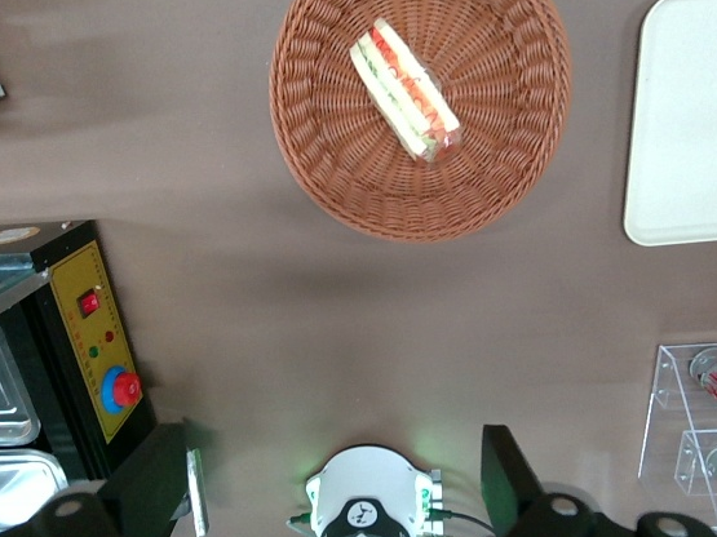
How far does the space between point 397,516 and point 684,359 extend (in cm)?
42.4

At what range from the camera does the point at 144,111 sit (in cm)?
56.5

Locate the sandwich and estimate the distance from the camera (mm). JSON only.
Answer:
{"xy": [407, 89], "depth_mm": 445}

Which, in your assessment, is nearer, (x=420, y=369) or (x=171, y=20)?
(x=171, y=20)

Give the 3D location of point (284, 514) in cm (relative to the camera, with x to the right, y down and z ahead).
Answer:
(-11.6, 39.0, 79.2)

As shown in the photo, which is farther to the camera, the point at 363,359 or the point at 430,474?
the point at 430,474

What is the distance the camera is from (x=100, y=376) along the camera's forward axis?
0.60 metres

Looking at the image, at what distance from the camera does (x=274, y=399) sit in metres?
0.70

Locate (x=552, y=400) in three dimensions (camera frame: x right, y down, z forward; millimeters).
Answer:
(267, 182, 677)

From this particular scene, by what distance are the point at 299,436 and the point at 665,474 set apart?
54.0 cm

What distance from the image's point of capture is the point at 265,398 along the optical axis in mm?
706

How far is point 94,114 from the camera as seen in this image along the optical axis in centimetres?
57.0

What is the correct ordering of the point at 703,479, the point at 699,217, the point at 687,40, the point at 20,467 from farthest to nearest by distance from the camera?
the point at 703,479 > the point at 20,467 > the point at 699,217 > the point at 687,40

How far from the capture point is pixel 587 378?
66.0cm

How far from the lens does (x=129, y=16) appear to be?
52.8cm

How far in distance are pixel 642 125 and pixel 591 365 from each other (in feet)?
1.01

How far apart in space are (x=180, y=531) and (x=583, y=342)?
69.6 cm

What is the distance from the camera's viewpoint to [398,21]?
0.50 meters

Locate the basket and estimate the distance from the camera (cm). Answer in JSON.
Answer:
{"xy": [333, 173], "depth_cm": 55.3}
